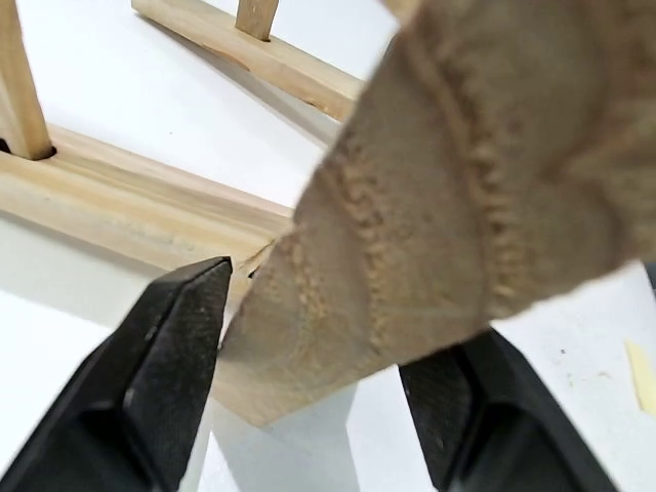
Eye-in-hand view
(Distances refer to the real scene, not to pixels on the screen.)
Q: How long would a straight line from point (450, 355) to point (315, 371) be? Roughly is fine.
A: The real-world distance between point (450, 355) and point (315, 371) is approximately 3 cm.
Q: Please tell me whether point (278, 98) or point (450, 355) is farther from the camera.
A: Comparing point (450, 355) and point (278, 98), the more distant object is point (278, 98).
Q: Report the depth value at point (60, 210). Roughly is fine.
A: From the lens, point (60, 210) is about 11 cm away.
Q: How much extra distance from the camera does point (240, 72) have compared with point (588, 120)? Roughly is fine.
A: The distance from the camera to point (240, 72) exceeds that to point (588, 120) by 24 cm.
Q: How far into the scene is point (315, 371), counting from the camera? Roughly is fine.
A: Point (315, 371) is at a depth of 7 cm.
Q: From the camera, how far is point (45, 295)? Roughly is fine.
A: The distance from the camera to point (45, 295) is 11 cm.
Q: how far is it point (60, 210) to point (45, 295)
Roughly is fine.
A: distance from point (60, 210) to point (45, 295) is roughly 3 cm
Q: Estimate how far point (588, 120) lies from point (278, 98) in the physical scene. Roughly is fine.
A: The distance from point (278, 98) to point (588, 120) is 27 cm.
